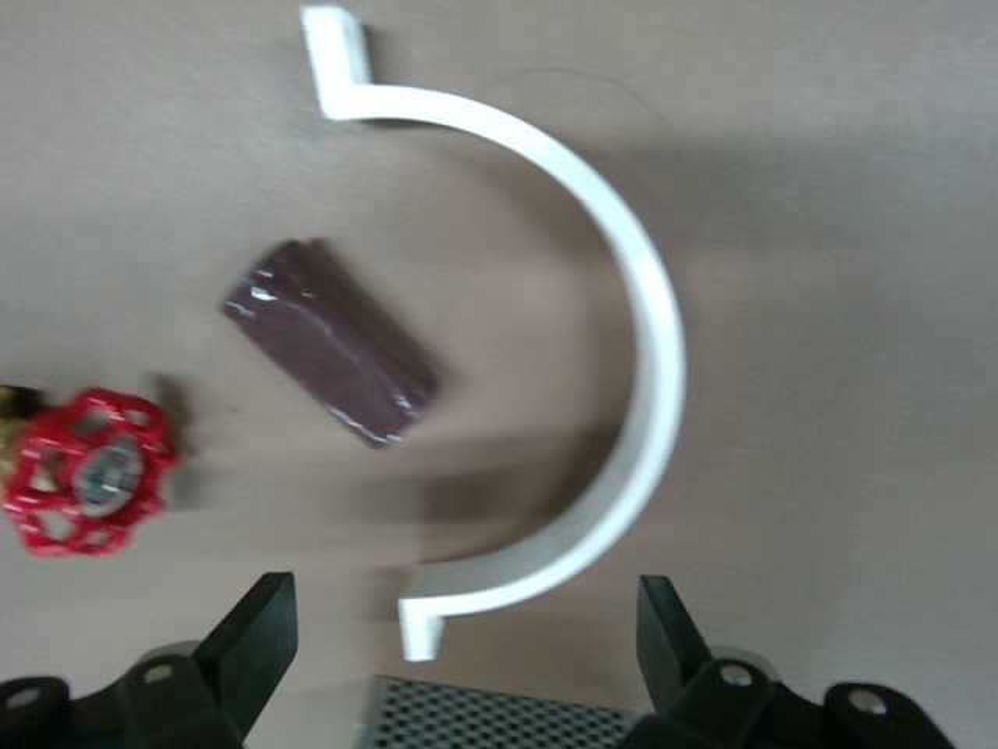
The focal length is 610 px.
### Trimming the image from the top edge downward, which of the red-handled valve located at column 91, row 459 or the white curved bracket located at column 501, row 578 stays visible longer?
the white curved bracket

### If I draw an arrow from the gripper to the red-handled valve located at column 91, row 459, does it point right or left?
left

### Is it accurate to tell a viewer of this photo that the red-handled valve located at column 91, row 459 sits on the left side of the white curved bracket located at column 501, row 578?
yes

